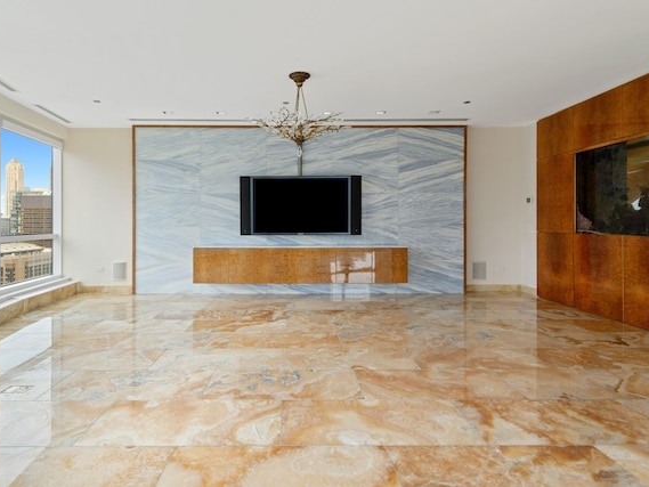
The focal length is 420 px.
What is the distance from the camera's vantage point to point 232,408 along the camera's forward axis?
103 inches

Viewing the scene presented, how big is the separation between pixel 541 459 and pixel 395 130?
5.68 meters

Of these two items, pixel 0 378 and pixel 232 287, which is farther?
pixel 232 287

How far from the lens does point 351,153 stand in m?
6.90

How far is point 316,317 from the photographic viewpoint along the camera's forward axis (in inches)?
205

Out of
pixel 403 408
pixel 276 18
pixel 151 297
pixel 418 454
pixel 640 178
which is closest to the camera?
pixel 418 454

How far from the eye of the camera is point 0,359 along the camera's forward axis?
3.53m

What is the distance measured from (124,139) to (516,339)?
6.43 m

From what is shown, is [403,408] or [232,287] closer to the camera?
[403,408]

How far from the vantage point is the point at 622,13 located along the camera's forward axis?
3316mm

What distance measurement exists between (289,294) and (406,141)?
319 cm

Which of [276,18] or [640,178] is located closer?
[276,18]

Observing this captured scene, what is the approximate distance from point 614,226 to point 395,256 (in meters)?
2.81

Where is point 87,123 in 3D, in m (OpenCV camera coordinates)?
(-3.80, -1.92, 6.54)

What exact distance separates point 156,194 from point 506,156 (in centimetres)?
591

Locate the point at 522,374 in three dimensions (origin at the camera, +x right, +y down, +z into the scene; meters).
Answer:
(1.53, 1.01, 3.27)

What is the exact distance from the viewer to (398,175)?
6.95 m

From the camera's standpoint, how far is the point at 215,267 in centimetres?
648

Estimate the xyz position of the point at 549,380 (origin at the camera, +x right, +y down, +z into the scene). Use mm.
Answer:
(1673, 1021, 3159)

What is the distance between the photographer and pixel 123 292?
682 cm

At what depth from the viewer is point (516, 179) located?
23.5 feet

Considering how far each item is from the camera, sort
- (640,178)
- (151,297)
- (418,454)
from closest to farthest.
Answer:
(418,454)
(640,178)
(151,297)

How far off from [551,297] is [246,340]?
15.5 ft
